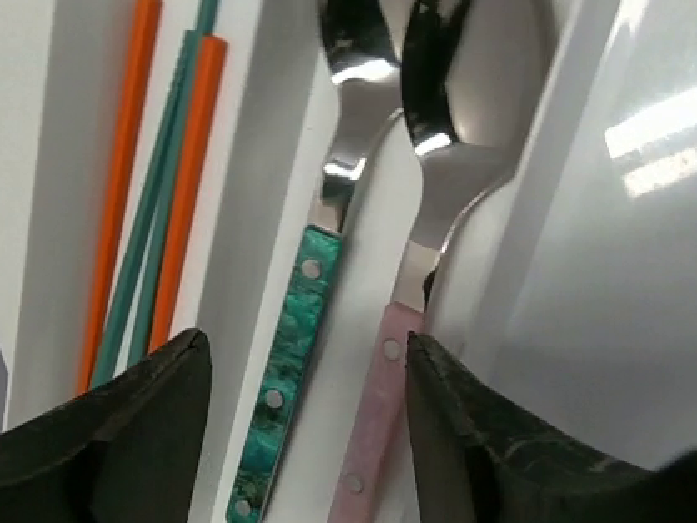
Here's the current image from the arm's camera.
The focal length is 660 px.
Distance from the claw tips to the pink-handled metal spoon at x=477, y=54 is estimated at 3.0 inches.
